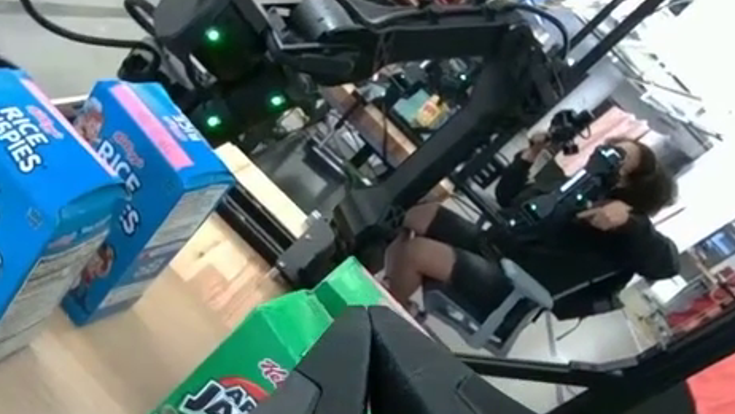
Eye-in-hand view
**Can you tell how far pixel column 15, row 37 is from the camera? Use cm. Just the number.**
211.4

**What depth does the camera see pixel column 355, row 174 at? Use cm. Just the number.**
299.3

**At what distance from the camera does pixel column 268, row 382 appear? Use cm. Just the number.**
21.5

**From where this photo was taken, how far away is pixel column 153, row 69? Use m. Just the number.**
0.423

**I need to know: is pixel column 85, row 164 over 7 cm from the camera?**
yes

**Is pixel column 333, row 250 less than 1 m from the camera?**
yes

